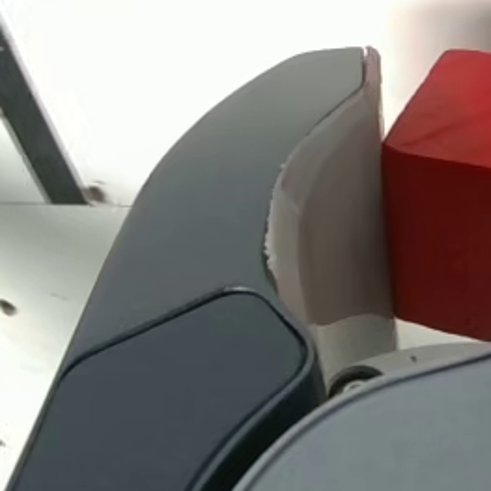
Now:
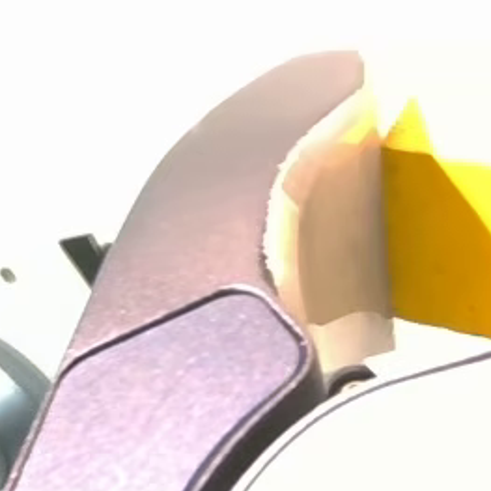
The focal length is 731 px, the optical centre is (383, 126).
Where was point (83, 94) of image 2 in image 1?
out of view
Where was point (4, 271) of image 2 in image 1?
out of view
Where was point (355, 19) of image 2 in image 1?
out of view
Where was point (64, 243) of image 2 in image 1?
out of view
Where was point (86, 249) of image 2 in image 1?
out of view
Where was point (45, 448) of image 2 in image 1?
on the gripper
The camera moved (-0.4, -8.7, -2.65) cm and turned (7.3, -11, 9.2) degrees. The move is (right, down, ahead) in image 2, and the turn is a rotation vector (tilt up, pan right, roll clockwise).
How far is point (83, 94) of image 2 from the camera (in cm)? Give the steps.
In image 1: out of view, so can't triangulate
Depth by eye ≈ 23.7 cm
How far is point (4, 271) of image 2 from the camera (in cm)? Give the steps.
In image 1: out of view, so can't triangulate
Depth by eye ≈ 30.0 cm
